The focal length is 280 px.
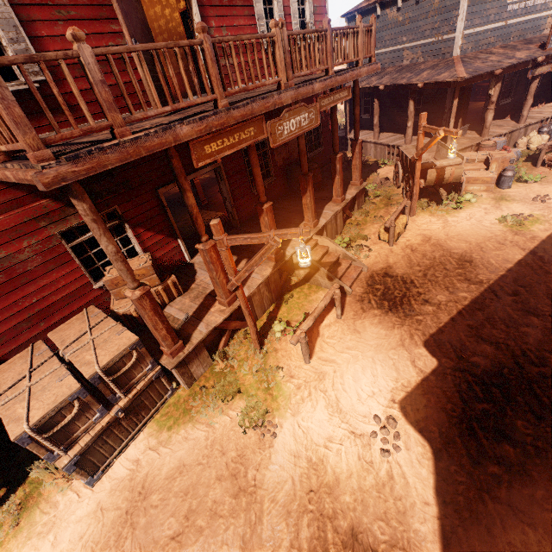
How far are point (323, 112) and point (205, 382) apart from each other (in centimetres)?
1246

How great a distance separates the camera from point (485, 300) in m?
6.55

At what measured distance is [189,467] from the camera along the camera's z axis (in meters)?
4.85

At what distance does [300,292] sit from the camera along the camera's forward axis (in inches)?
316

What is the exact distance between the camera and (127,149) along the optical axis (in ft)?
11.8

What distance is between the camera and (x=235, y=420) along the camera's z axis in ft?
17.6

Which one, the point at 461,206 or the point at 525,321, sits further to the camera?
the point at 461,206

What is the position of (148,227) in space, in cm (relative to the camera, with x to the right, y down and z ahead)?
(-343, -131, 744)

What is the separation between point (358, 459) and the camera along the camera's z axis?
448cm

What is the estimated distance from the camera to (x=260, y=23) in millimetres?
8711

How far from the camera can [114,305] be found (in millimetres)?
6453

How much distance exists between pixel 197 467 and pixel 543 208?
12.5 meters

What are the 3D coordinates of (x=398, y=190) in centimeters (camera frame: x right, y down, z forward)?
(547, -385, 1237)

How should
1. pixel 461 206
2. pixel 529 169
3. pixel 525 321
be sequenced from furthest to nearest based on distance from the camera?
pixel 529 169 > pixel 461 206 > pixel 525 321

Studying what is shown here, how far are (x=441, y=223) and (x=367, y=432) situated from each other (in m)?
7.76

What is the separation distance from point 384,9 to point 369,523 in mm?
20800

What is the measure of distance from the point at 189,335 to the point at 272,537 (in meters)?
3.69

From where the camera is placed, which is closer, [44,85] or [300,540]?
[300,540]

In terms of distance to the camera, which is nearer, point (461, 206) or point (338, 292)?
point (338, 292)

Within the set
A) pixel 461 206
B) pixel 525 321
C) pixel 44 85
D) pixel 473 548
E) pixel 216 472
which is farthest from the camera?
pixel 461 206

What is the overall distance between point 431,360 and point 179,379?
5244 mm

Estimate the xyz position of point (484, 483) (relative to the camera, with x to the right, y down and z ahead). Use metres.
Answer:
(2.99, 2.97, 3.96)

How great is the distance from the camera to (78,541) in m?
4.29
